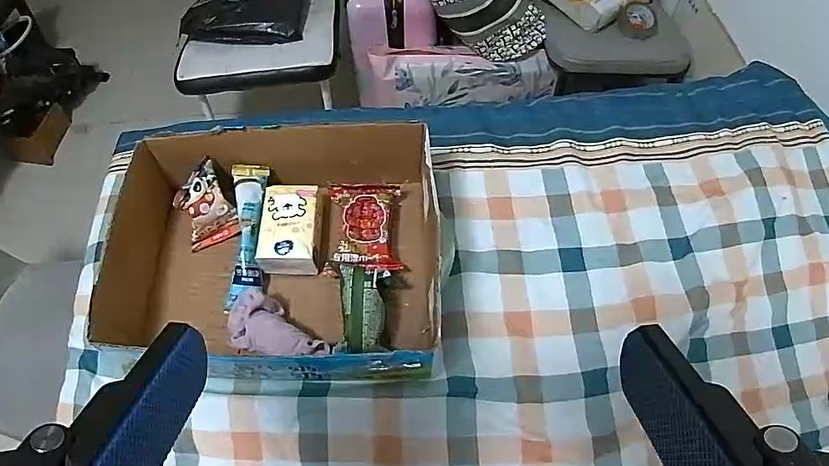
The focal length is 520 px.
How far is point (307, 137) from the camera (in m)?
0.56
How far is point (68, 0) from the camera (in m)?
2.26
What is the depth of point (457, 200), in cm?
61.6
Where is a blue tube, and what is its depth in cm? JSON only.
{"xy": [246, 240], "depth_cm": 54.5}
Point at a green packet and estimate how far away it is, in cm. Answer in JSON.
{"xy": [364, 309], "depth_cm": 48.0}
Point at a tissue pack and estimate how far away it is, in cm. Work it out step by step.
Location: (287, 230)
Edges: (285, 275), (297, 185)
Size in pixels = sqrt((297 - 285)^2 + (275 - 185)^2) = 91 px
Actual size ≈ 10.2 cm
Distance = focal length * actual size / size in pixels = 520 * 10.2 / 91 = 58.3 cm
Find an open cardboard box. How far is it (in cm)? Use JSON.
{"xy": [127, 258], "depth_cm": 49.9}
